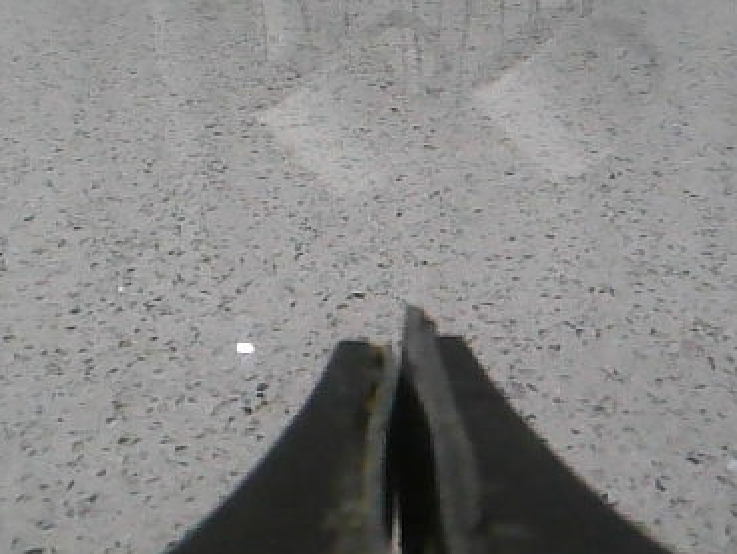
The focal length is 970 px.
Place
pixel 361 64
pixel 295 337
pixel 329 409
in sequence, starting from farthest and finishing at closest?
pixel 361 64, pixel 295 337, pixel 329 409

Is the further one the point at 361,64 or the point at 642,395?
the point at 361,64

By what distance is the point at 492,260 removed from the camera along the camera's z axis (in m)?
0.27

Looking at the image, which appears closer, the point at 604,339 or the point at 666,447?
the point at 666,447

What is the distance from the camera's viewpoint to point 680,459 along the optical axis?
20.4 centimetres

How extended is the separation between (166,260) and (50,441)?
0.07 meters

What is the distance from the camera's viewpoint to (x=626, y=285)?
256mm

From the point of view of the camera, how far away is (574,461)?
0.672 ft

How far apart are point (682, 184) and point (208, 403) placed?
0.17 meters

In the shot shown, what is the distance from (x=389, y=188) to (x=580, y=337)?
0.09 metres

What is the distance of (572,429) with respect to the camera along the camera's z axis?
0.21 m

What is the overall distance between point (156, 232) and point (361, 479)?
21.2cm

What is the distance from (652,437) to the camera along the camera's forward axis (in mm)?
210

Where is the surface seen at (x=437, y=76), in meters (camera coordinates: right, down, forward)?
(0.027, -0.080, 0.383)

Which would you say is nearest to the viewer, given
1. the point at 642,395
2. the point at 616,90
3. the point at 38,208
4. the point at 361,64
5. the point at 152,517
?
the point at 152,517

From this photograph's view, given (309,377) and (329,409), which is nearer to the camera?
(329,409)

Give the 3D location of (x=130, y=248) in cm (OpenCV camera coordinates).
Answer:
(-6.7, -0.8, 28.0)

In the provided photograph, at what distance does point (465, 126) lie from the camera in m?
0.34

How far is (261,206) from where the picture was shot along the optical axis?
0.979ft

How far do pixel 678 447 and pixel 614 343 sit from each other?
1.40 inches

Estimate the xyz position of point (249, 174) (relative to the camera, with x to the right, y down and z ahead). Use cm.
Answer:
(-3.9, -3.3, 31.6)

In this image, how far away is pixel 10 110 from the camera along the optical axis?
367 mm
